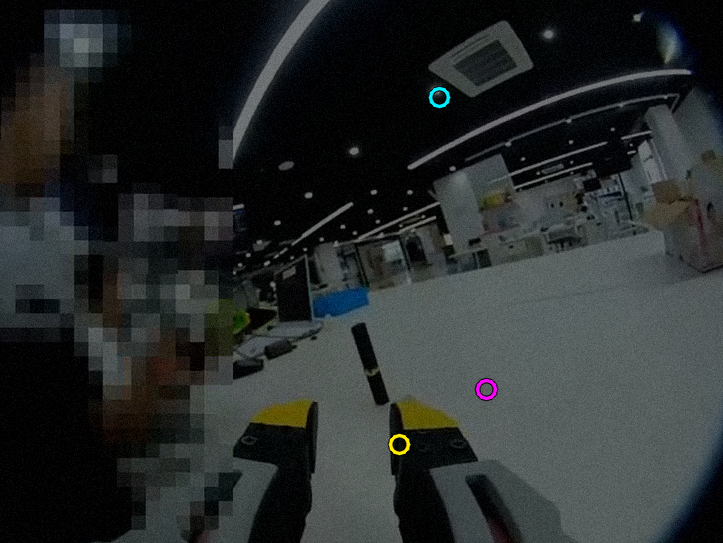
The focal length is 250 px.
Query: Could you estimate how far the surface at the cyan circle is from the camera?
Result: 2672 mm
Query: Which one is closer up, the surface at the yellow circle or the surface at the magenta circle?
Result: the surface at the yellow circle
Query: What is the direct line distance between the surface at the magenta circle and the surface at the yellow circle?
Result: 201 mm
